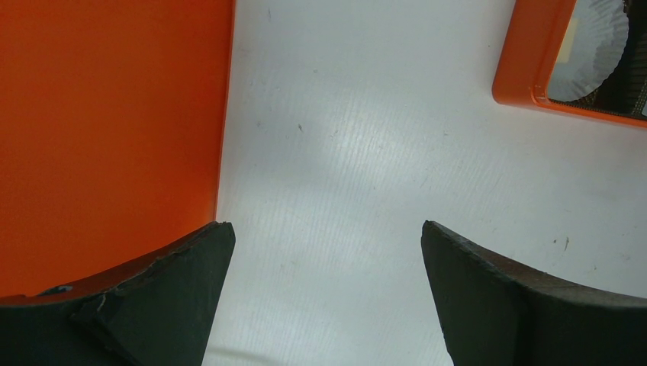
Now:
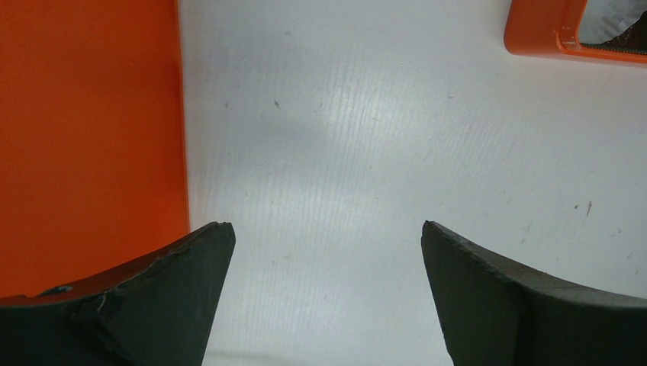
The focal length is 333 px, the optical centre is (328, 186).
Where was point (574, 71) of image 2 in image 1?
[551, 122]
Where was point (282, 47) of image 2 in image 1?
[310, 82]
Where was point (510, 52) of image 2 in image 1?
[496, 102]
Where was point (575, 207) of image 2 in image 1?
[554, 241]
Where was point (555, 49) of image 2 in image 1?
[531, 102]
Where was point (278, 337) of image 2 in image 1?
[277, 339]
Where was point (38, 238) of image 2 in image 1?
[84, 223]
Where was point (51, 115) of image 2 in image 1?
[116, 120]
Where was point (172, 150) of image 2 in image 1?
[209, 158]
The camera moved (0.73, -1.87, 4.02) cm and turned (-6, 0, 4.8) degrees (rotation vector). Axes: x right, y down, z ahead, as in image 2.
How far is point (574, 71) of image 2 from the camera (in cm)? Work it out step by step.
In image 1: (551, 122)
Lens distortion: small
Corrected for the turn = (551, 122) rotated by (6, 0, -4.8) degrees = (550, 66)
Disparity in x = 550 - 574 = -24 px
Pixels from centre = 550 - 328 = 222 px
Depth = (focal length * move right - pixels from centre * move ahead) / disparity = (333 * 0.73 - 222 * 4.02) / (-24) = (243.09 - 892.44) / (-24) = -649.35 / (-24) = 27.1 cm
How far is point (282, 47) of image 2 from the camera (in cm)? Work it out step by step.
In image 1: (310, 82)
Lens distortion: small
Corrected for the turn = (310, 82) rotated by (6, 0, -4.8) degrees = (299, 44)
Disparity in x = 299 - 282 = 17 px
Pixels from centre = 299 - 328 = -29 px
Depth = (focal length * move right - pixels from centre * move ahead) / disparity = (333 * 0.73 - (-29) * 4.02) / 17 = (243.09 - (-116.58)) / 17 = 359.67 / 17 = 21.2 cm
